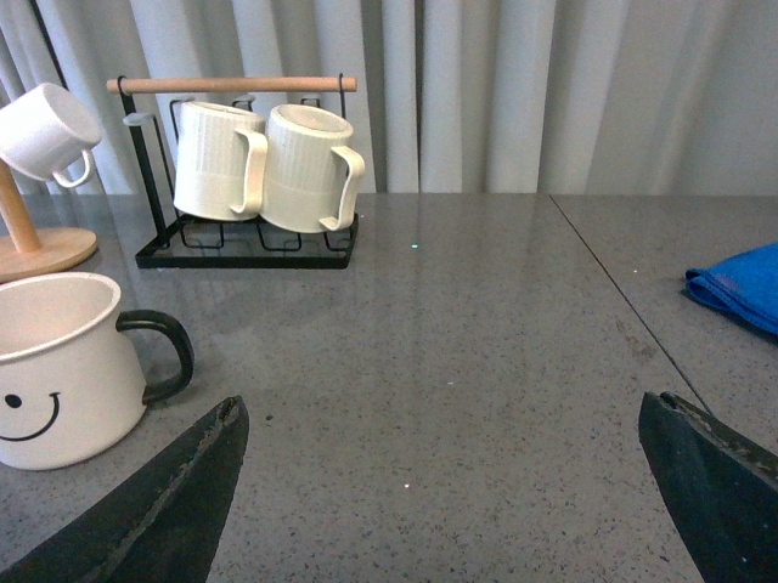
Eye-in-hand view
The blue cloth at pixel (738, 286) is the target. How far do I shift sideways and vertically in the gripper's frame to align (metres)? Right by 0.296 metres, down by 0.131 metres
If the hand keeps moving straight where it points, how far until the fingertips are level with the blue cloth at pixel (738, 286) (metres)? Around 0.293 metres
